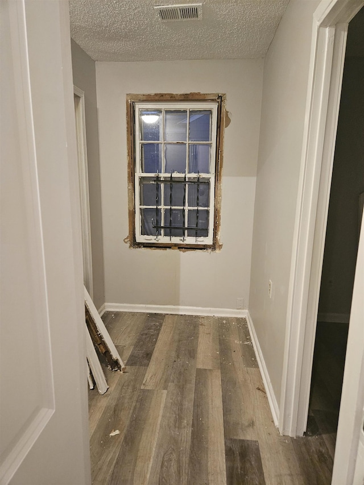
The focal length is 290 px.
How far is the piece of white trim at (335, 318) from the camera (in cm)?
323.8
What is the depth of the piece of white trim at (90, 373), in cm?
211.4
